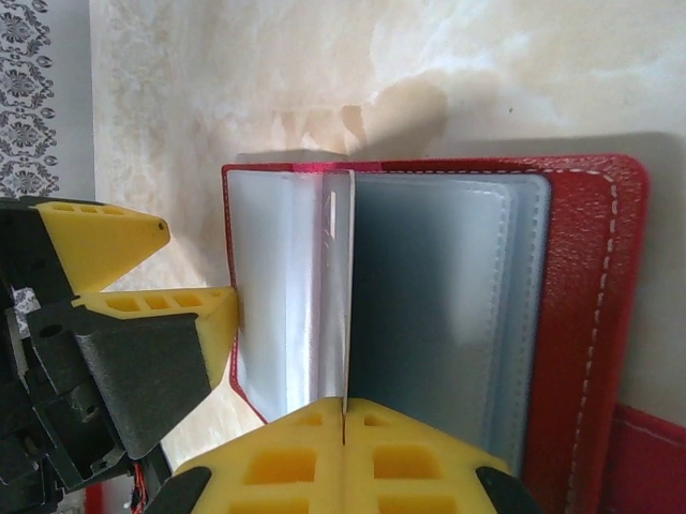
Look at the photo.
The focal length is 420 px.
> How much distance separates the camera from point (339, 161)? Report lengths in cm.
12.8 centimeters.
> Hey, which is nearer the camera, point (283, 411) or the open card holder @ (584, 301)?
The open card holder @ (584, 301).
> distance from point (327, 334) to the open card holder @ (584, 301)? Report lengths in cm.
7.0 centimeters.
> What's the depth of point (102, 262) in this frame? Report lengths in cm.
22.8 centimeters.
